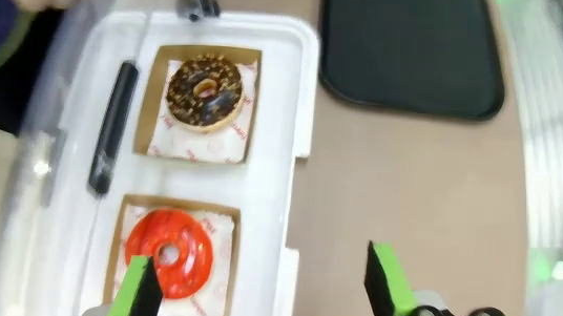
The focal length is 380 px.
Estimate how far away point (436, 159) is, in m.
0.413
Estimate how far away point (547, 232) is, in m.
0.493
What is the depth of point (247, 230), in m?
0.405
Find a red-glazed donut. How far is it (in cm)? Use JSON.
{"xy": [167, 233], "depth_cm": 37.6}
